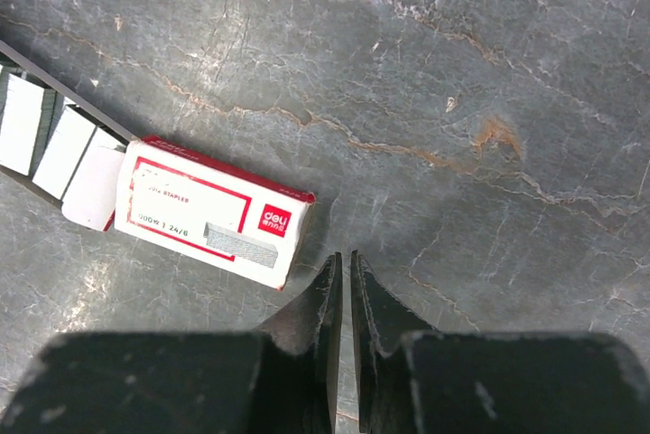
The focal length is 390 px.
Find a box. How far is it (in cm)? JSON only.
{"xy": [199, 207], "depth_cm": 14.0}
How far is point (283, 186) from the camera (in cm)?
14.9
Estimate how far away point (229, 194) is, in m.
0.137
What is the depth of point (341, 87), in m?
0.140
